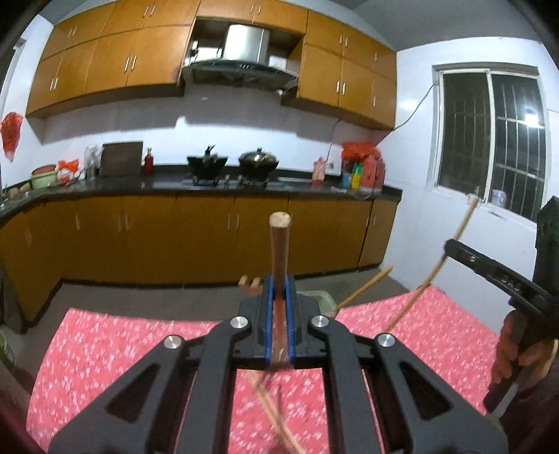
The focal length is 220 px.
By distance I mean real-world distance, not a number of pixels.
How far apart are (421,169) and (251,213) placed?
1.549 metres

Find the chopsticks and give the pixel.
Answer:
[276, 419]

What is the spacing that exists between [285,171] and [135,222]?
54.33 inches

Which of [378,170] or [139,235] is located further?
[378,170]

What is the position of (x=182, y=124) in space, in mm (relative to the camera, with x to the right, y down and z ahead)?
(-817, -873, 1539)

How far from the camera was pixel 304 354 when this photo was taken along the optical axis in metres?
0.063

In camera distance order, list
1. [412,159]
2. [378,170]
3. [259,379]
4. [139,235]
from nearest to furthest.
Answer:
[259,379], [139,235], [412,159], [378,170]

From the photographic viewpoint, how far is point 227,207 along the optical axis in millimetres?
1353

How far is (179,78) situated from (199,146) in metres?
0.643

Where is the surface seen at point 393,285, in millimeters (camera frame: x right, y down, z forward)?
(1108, 559, 1807)

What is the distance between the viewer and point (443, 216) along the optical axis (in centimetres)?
141.1

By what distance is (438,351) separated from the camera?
366 mm

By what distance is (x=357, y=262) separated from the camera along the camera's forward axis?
1.939 metres

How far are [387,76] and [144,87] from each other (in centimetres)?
221.9

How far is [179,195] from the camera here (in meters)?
1.217

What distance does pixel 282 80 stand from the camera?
136.9cm

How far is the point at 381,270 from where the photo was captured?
2.087 m

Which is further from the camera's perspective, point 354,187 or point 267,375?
point 354,187
